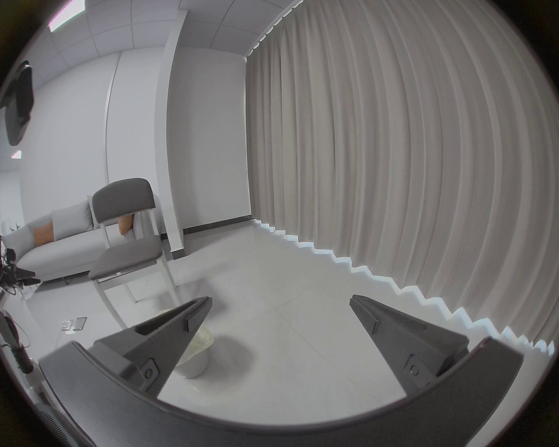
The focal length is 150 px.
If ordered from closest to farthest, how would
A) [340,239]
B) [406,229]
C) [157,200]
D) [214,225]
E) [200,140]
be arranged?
[406,229], [340,239], [157,200], [200,140], [214,225]

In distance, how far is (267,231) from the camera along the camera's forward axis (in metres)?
2.028

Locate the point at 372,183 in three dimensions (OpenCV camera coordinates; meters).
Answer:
(0.617, -0.268, 0.883)

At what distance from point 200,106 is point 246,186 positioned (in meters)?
1.401

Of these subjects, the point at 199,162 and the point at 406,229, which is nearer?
the point at 406,229

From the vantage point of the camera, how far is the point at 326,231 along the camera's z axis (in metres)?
1.322

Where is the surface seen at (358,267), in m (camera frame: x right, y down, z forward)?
(0.638, 0.354, 1.102)

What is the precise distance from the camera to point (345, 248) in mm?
1203

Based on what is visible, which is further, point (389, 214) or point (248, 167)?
point (248, 167)

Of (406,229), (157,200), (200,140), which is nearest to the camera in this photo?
(406,229)

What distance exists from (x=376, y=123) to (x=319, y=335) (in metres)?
1.269

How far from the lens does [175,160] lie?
5.472 ft

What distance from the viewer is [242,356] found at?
52.2 cm

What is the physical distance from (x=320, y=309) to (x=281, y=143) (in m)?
1.607

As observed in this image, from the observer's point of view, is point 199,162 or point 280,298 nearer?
point 280,298

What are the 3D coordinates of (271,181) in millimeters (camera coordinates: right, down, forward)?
(-91, -521, 1837)

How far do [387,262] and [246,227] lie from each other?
1.802 m

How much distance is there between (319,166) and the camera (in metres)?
1.195

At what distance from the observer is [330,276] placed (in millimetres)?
1048

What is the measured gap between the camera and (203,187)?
6.456ft

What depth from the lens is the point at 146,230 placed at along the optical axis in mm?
1090

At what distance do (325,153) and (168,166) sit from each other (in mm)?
1397

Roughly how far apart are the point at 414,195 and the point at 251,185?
2.094m
